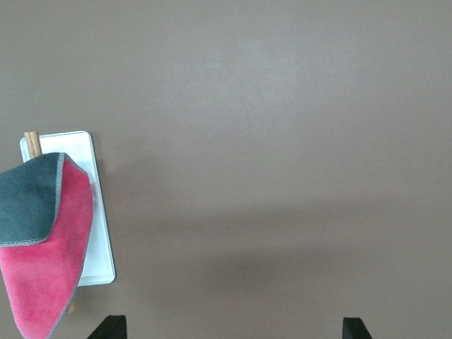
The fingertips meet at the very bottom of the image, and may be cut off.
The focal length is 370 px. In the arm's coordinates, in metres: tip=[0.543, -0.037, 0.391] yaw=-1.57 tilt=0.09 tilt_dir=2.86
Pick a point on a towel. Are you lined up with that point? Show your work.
Towel: at (40, 248)
Where the gripper would land: (259, 182)
Offset right in the image ≈ -0.270 m
Offset up in the image ≈ -0.057 m
Image right, in the arm's axes = (cos(yaw), sin(yaw)) = (cos(-1.57), sin(-1.57)) = (0.001, -1.000)
Image up, in the arm's axes = (-sin(yaw), cos(yaw)) = (1.000, 0.001)
Move = offset right × image right + offset up × image up = -0.270 × (0.001, -1.000) + (-0.057) × (1.000, 0.001) = (-0.057, 0.270) m
Target = tip + move = (0.543, -0.037) + (-0.057, 0.270) = (0.486, 0.233) m
Distance to move = √((-0.057)² + 0.270²) = 0.276 m
Lined up (within 0.02 m)? 0.276 ≥ 0.02, so no
